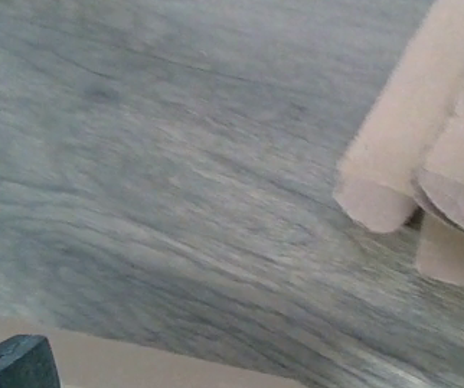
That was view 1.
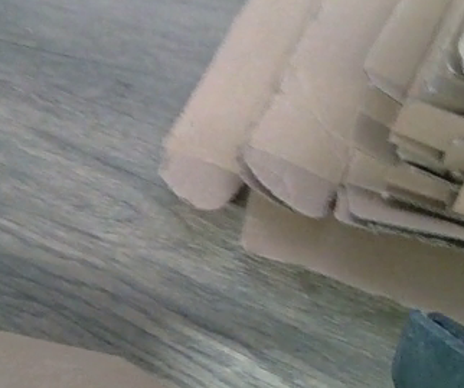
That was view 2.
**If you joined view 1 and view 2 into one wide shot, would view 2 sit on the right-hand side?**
Yes.

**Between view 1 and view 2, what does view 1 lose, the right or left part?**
Right.

